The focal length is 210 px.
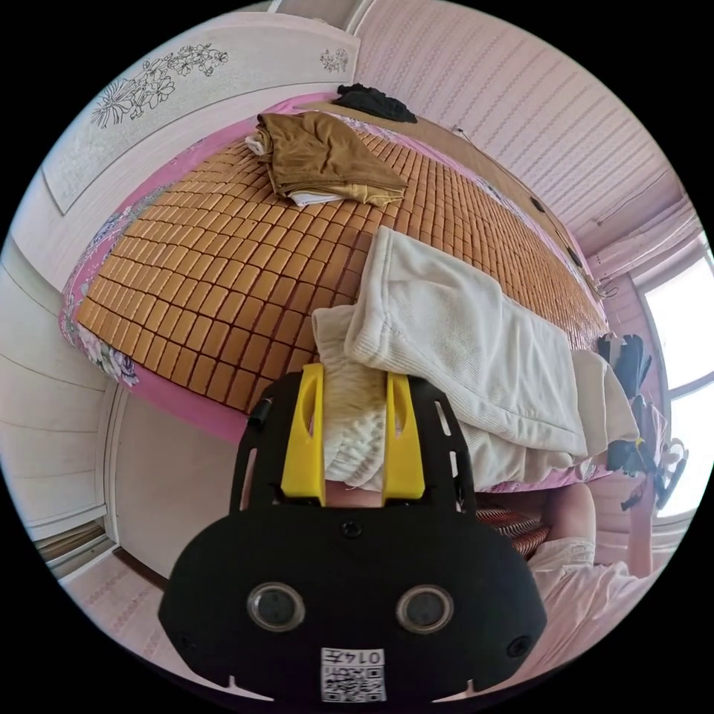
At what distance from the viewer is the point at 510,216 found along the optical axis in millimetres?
538

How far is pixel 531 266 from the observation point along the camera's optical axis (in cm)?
45.8

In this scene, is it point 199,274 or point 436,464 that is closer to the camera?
point 436,464

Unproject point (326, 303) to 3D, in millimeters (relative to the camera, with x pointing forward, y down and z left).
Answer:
(238, -71, 37)

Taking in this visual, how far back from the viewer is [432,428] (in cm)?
8.1

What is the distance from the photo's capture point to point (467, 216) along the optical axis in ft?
1.320

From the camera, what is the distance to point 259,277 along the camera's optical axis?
0.733 feet

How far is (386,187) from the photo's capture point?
0.992 ft

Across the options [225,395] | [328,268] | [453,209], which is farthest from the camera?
[453,209]

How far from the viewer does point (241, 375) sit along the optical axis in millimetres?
195

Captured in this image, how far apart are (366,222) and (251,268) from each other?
19.4 cm

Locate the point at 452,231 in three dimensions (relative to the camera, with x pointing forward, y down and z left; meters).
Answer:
(0.356, -0.274, -0.196)

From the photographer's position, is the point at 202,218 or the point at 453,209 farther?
the point at 453,209

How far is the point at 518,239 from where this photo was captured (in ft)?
1.583

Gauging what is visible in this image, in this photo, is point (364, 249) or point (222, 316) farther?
point (364, 249)

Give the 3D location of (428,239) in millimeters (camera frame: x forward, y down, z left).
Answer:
(325, -225, -126)

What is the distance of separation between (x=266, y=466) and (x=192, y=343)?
0.202 metres

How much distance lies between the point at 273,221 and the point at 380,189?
205mm

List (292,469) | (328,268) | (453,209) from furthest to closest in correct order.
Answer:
(453,209)
(328,268)
(292,469)

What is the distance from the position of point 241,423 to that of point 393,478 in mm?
183

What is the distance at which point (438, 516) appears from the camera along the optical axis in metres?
0.047

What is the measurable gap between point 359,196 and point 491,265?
0.308 m

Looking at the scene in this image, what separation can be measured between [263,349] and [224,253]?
0.491ft
